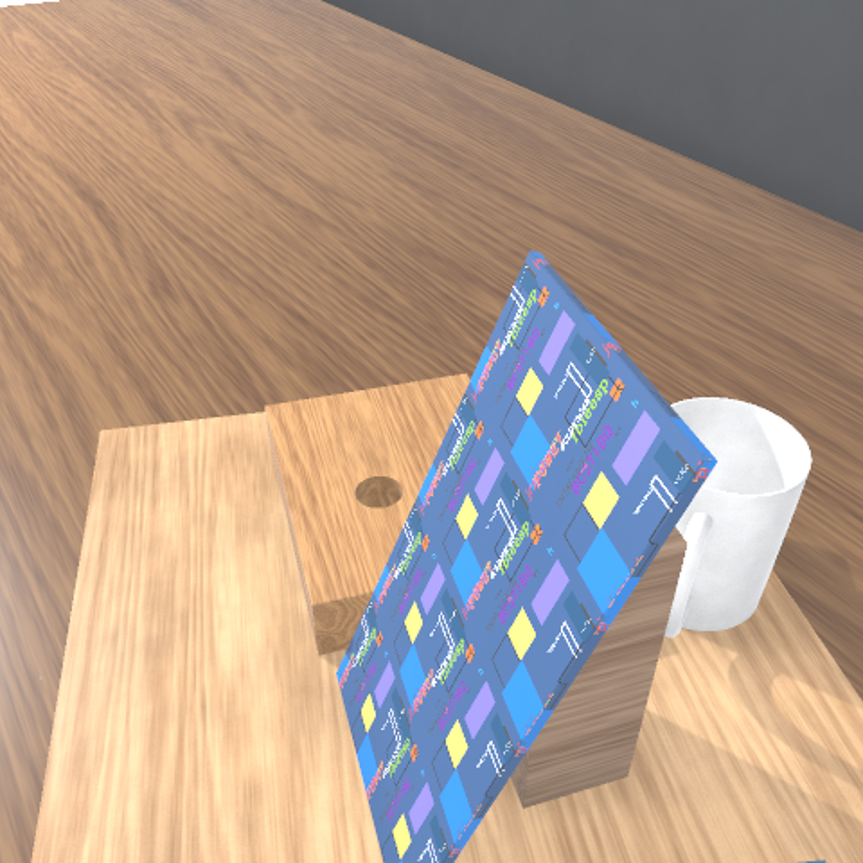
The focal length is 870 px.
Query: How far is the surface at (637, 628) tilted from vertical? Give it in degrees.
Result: 0
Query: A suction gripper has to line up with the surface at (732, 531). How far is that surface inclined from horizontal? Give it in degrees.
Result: 89
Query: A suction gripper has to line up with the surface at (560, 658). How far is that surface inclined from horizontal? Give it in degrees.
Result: 69
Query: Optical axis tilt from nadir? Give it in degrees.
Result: 52
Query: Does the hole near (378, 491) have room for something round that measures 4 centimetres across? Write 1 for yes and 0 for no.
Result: 0
